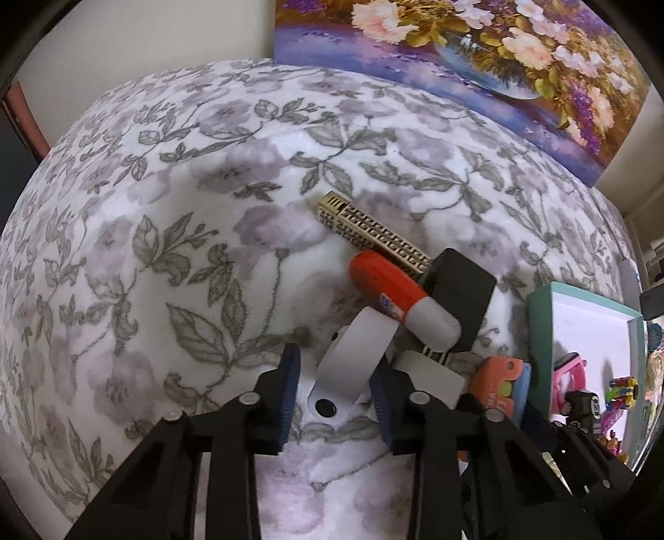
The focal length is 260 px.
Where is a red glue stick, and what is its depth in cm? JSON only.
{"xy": [399, 299], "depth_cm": 12.3}
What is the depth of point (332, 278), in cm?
16.3
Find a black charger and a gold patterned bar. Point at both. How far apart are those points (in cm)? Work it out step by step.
Black charger: at (461, 295), depth: about 13.5 cm
Gold patterned bar: at (374, 237), depth: about 15.3 cm
Difference in the image plane: about 6.1 cm
Depth difference = 15.3 - 13.5 = 1.8 cm
Total distance = sqrt(difference in the image plane^2 + depth difference^2) = sqrt(6.1^2 + 1.8^2) = 6.4 cm
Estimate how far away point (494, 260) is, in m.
0.177
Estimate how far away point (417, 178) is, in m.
0.198
